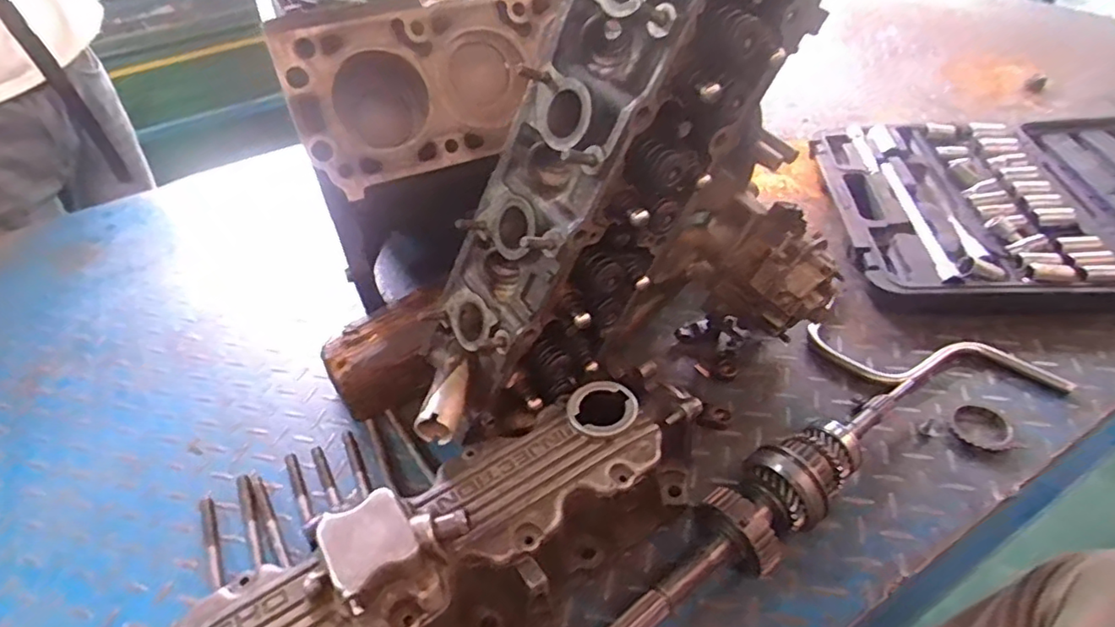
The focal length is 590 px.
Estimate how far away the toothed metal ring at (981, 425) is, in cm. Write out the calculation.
Edges: (951, 418), (1013, 438)
Actual size ~ 6.0 cm
Apparent size = sqrt((1013 - 951)**2 + (438 - 418)**2) = 65 px
Distance from the camera = focal length * actual size / apparent size = 590 * 6.0 / 65 = 54.5 cm
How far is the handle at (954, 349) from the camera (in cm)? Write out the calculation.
Edges: (817, 352), (1069, 380)
Actual size ~ 25.9 cm
Apparent size = sqrt((1069 - 817)**2 + (380 - 352)**2) = 254 px
Distance from the camera = focal length * actual size / apparent size = 590 * 25.9 / 254 = 60.2 cm
